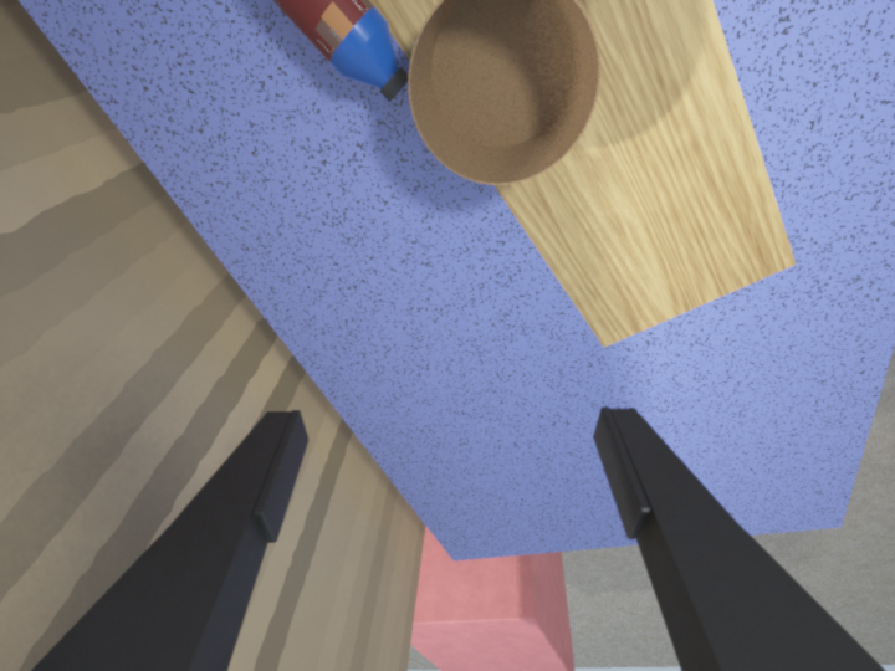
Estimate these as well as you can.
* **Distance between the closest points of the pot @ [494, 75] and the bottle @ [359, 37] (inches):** 0.4
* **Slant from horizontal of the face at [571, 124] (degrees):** 86
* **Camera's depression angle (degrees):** 51
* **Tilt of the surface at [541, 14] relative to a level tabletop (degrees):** 0
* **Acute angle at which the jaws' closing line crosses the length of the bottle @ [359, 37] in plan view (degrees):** 47
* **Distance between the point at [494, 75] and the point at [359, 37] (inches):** 5.1
